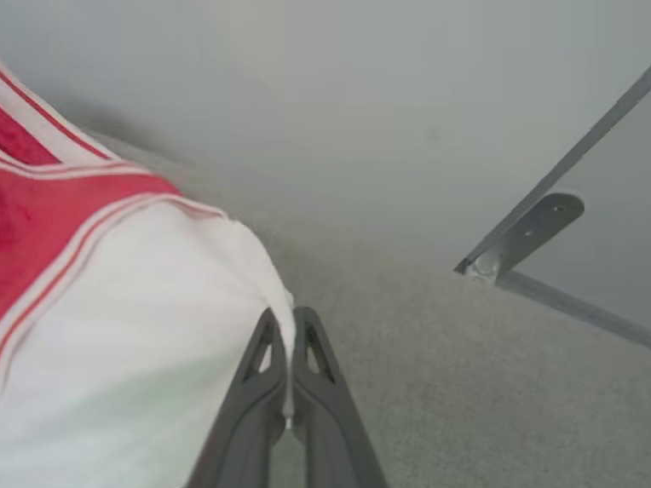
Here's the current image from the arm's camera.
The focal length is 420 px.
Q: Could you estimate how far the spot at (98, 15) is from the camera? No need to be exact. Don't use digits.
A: thirty-seven centimetres
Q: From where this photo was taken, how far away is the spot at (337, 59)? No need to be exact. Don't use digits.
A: thirty-four centimetres
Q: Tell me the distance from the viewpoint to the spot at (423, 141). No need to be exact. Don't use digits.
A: thirty-seven centimetres
